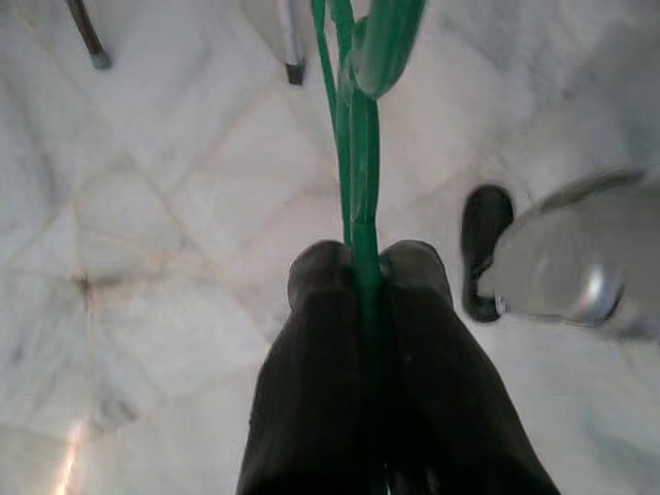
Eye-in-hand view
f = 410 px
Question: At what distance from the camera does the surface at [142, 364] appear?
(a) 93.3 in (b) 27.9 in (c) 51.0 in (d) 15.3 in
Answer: (b)

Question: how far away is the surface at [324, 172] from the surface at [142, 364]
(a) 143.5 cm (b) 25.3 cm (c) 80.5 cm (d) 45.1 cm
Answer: (d)

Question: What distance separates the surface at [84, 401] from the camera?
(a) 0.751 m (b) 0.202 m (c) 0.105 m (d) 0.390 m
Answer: (a)

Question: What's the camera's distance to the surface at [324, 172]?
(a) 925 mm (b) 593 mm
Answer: (b)

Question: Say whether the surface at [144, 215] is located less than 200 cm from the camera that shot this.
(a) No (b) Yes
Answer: (b)

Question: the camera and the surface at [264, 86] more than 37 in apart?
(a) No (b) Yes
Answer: (a)

